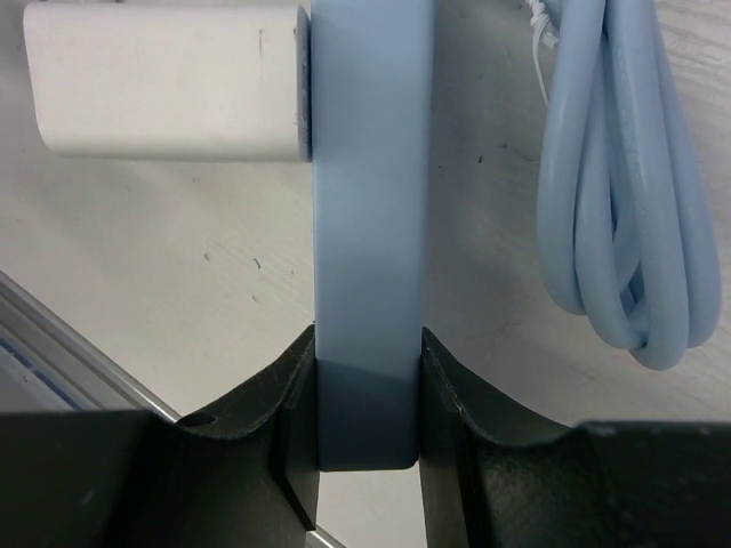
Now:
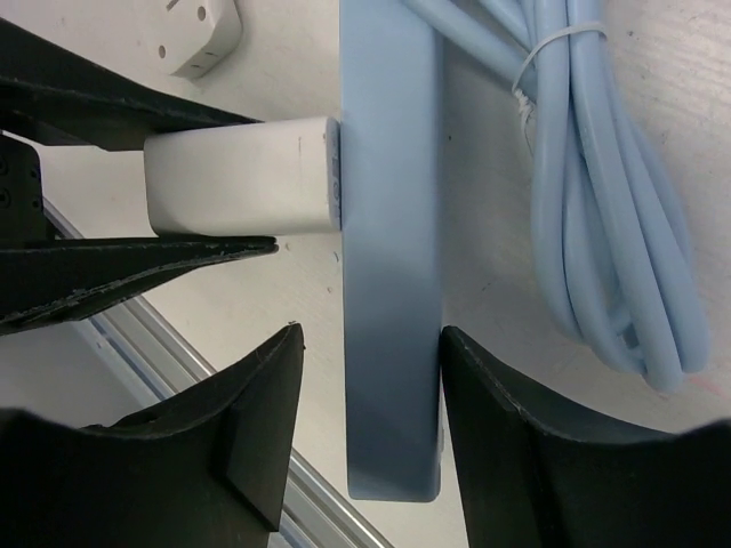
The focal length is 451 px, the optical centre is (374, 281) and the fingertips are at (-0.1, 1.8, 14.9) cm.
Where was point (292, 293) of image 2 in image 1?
[218, 305]
